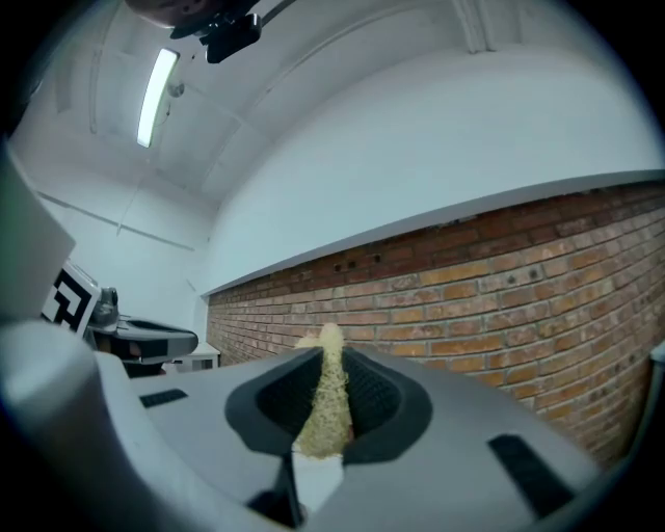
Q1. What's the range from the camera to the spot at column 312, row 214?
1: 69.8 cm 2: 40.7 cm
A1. 1

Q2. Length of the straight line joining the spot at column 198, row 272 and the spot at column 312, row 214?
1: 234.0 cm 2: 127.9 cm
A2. 1

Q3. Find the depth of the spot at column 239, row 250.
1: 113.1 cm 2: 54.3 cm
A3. 1

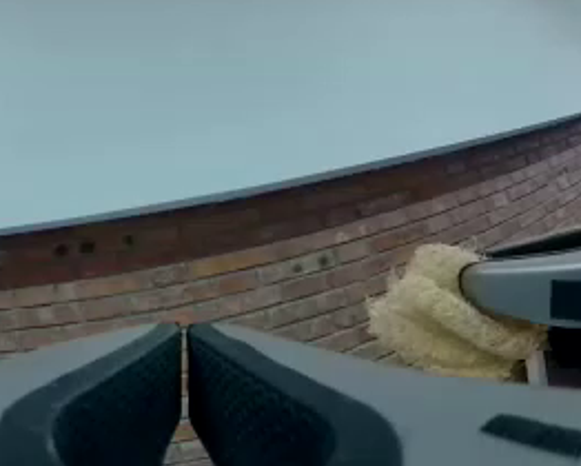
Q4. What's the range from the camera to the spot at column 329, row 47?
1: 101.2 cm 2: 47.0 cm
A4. 1

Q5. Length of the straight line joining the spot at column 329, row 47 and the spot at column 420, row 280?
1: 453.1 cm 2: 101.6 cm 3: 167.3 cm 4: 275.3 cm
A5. 2

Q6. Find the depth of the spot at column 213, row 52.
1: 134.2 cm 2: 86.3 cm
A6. 2

